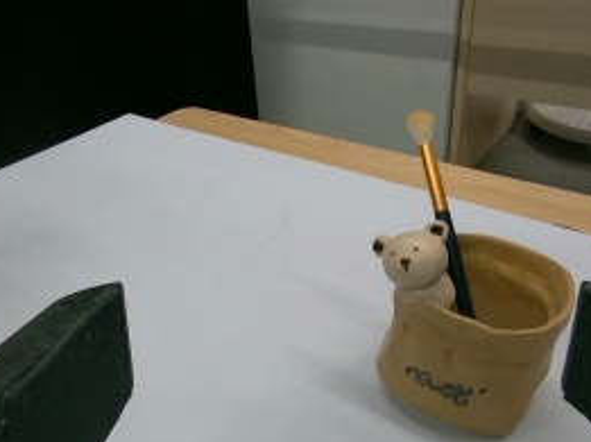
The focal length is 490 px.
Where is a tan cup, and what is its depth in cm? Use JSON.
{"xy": [465, 368], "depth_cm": 21.8}
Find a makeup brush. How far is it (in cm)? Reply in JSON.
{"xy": [458, 275], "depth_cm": 24.2}
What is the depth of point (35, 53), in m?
1.180
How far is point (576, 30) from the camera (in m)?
1.201
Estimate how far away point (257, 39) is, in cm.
177.6
